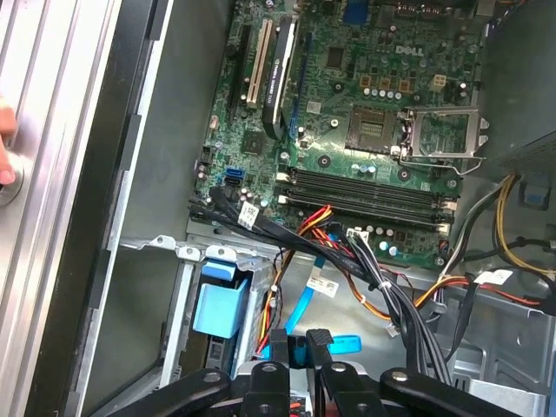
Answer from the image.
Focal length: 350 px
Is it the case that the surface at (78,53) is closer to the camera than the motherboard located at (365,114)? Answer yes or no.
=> No
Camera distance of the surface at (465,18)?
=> 32.0 cm
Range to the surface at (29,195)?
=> 38.5 cm
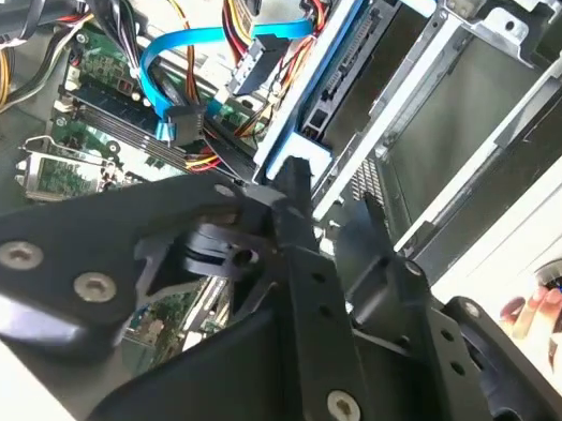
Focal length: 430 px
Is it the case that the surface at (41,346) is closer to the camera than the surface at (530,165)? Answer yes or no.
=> Yes
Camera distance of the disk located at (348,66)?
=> 17.7 cm
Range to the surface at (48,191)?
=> 37.4 cm
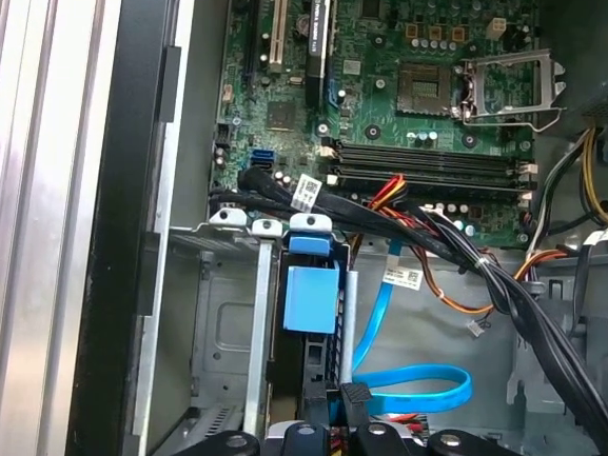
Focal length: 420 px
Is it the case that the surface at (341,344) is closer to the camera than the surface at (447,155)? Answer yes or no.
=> Yes
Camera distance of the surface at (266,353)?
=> 17.3 cm
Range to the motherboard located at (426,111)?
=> 32.5 cm
